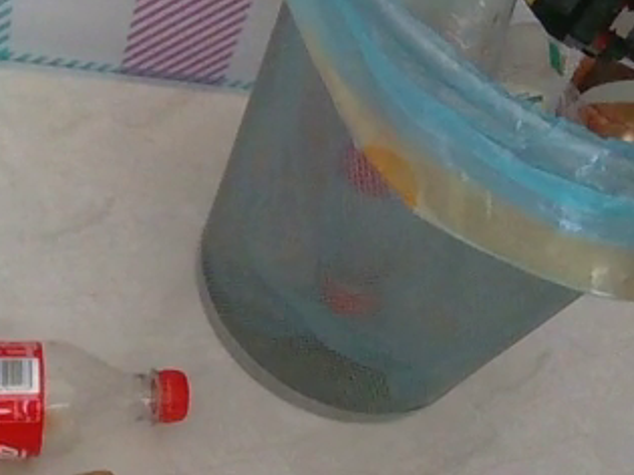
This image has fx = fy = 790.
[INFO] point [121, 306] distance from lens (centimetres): 50.5
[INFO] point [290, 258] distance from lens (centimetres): 43.4
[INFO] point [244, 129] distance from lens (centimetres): 43.6
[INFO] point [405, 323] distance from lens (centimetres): 43.0
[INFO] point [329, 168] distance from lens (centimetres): 38.0
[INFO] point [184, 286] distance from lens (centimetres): 53.2
